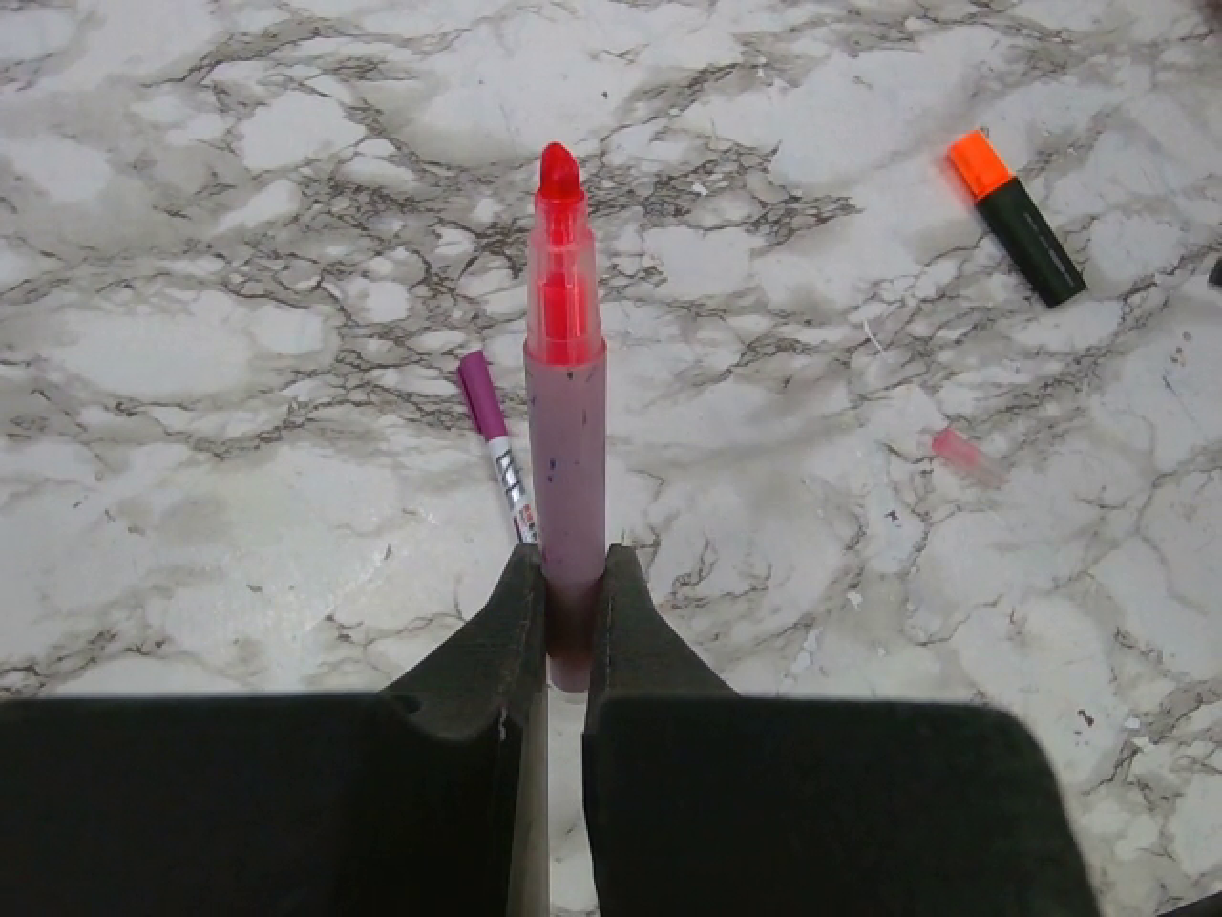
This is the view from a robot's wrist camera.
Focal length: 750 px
How long is the stubby black marker near (x=1020, y=228) from one end to the other? (Unit: centimetres) Just the number.
10.7
The pink pen near (x=566, y=348) and the magenta cap: which of them is farther from the lens?
magenta cap
Give me the width of the stubby black marker near (x=1020, y=228), please. (Unit: centimetres) Just the number.
2.5
How far does the camera sit from the stubby black marker near (x=1020, y=228)? (Unit: centimetres) Just the number.
40.9
